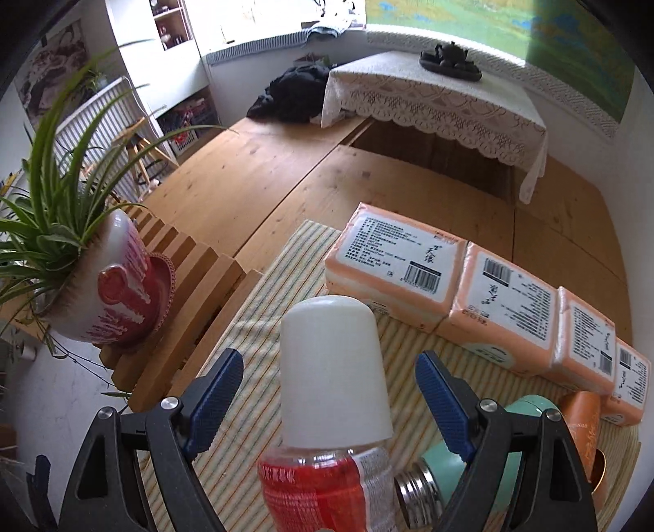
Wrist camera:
the white cup at (333, 368) distance from viewpoint: 14.1 centimeters
the red-labelled plastic bottle at (319, 487) range from camera: 9.7 centimeters
which nearer point (173, 422) or the mint green flask at (446, 468): point (173, 422)
Distance (the red-labelled plastic bottle at (319, 487), the mint green flask at (446, 468)): 7.8 centimeters
point (308, 360) camera distance: 14.8 centimeters
